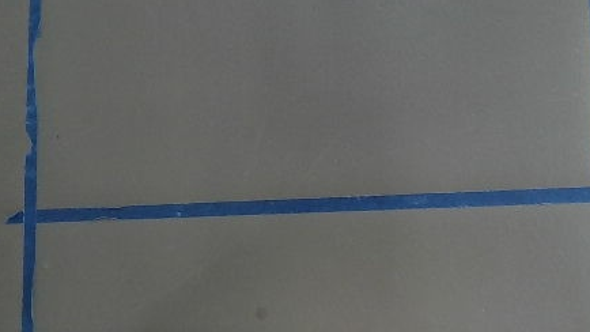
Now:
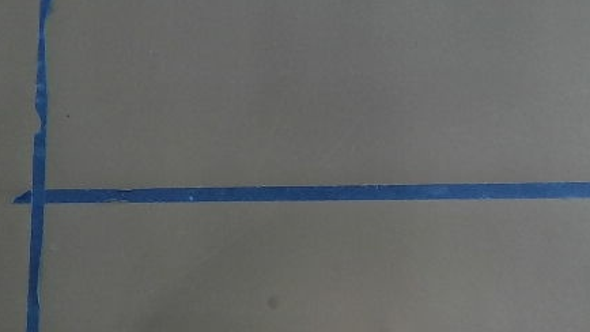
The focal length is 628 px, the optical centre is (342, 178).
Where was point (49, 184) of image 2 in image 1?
[41, 204]
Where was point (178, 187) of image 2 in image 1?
[166, 203]
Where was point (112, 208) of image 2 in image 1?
[102, 226]
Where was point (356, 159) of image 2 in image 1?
[338, 172]
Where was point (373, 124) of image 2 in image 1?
[353, 137]
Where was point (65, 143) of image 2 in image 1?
[55, 163]
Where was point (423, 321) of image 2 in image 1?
[407, 329]
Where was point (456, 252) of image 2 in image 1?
[437, 260]
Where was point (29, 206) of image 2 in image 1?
[21, 226]
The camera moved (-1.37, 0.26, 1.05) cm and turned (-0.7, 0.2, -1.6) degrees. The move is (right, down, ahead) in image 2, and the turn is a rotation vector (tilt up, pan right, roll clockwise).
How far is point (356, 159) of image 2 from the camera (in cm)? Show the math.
In image 1: (338, 172)
Lens distortion: small
Corrected for the turn = (338, 172) rotated by (0.7, -0.2, 1.6) degrees = (336, 164)
Disparity in x = 336 - 356 = -20 px
Pixels from centre = 336 - 342 = -6 px
Depth = (focal length * move right - pixels from centre * move ahead) / disparity = (628 * (-1.37) - (-6) * 1.05) / (-20) = (-860.36 - (-6.3)) / (-20) = -854.06 / (-20) = 42.7 cm
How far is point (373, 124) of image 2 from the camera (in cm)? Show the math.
In image 1: (353, 137)
Lens distortion: small
Corrected for the turn = (353, 137) rotated by (0.7, -0.2, 1.6) degrees = (352, 130)
Disparity in x = 352 - 373 = -21 px
Pixels from centre = 352 - 342 = 10 px
Depth = (focal length * move right - pixels from centre * move ahead) / disparity = (628 * (-1.37) - 10 * 1.05) / (-21) = (-860.36 - 10.5) / (-21) = -870.86 / (-21) = 41.5 cm
